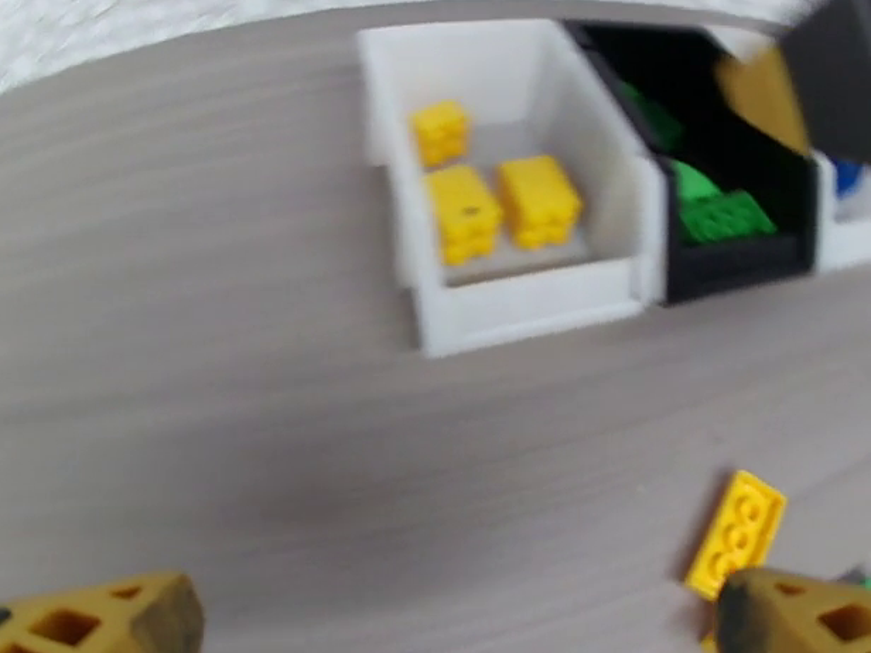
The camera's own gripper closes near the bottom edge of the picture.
| the containers at x=532, y=314 offset from fingertips along pointing direction | 182 mm |
| the containers at x=532, y=314 horizontal side vs hand | right |
